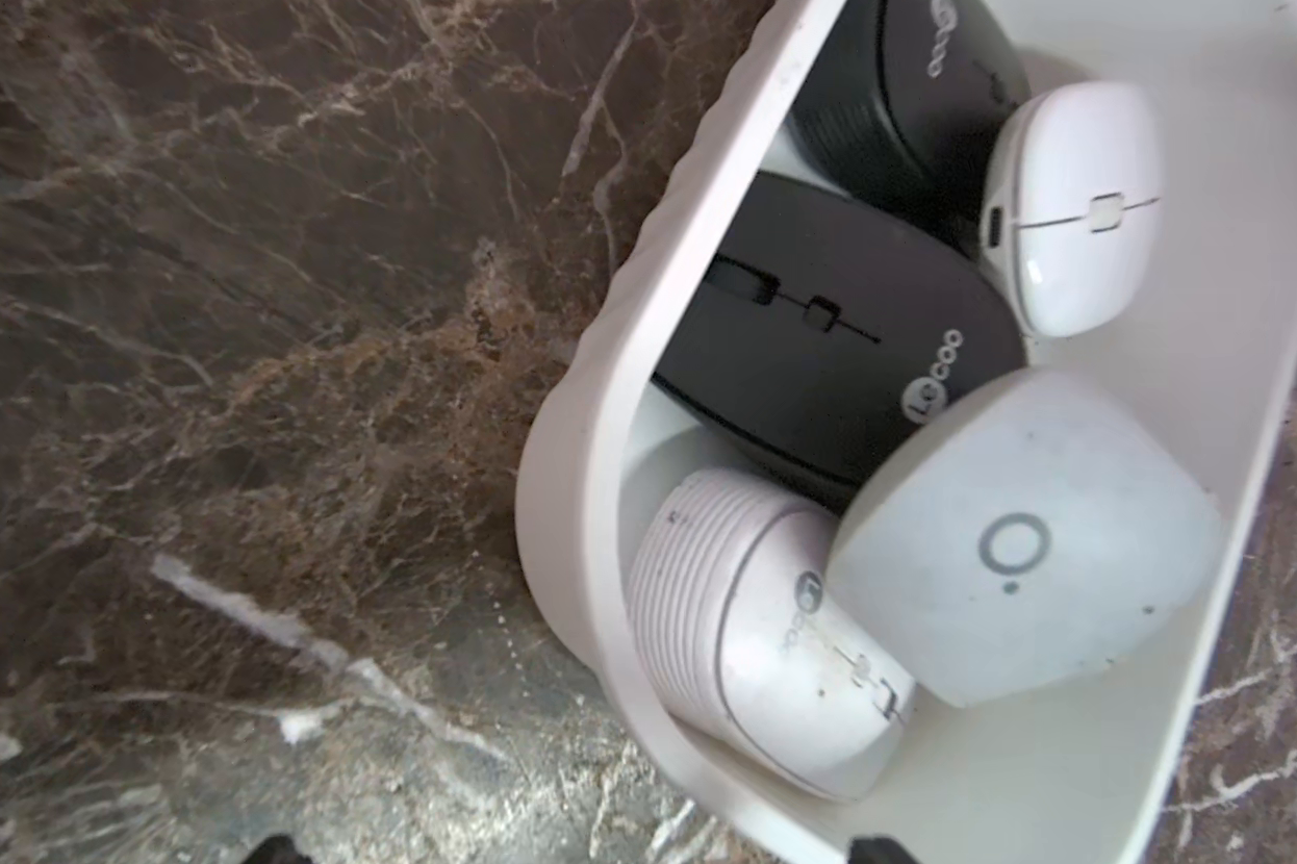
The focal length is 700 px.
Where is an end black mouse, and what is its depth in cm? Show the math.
Position in the image: (847, 325)
Edges: (776, 475), (914, 226)
Size in the image = √((914 − 776)² + (475 − 226)²) = 285 px
True size ≈ 6.2 cm
Distance = focal length × true size ÷ size in the image = 700 × 6.2 ÷ 285 = 15.2 cm
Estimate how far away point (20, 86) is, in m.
0.12
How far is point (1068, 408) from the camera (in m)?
0.12
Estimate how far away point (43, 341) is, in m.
0.13
